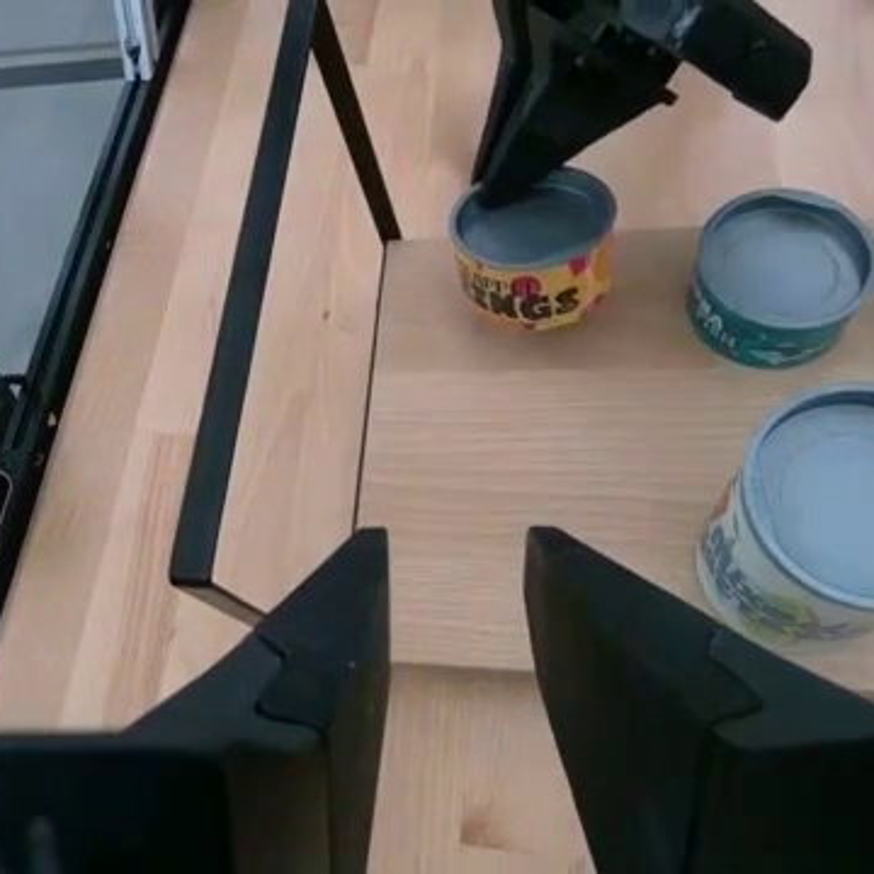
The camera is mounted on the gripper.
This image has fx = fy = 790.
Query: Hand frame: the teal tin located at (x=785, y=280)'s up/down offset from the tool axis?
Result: 0.7 centimetres up.
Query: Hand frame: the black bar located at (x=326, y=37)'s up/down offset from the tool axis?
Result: 9.1 centimetres up.
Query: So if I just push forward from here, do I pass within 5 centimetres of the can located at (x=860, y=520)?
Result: No.
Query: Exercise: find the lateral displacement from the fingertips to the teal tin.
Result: 14.2 centimetres right.
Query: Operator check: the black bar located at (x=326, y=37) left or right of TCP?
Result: Left.
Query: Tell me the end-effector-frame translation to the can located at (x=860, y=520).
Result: 11.6 centimetres right, 3.9 centimetres down and 9.6 centimetres forward.
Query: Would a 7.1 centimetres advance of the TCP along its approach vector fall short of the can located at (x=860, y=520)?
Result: Yes.
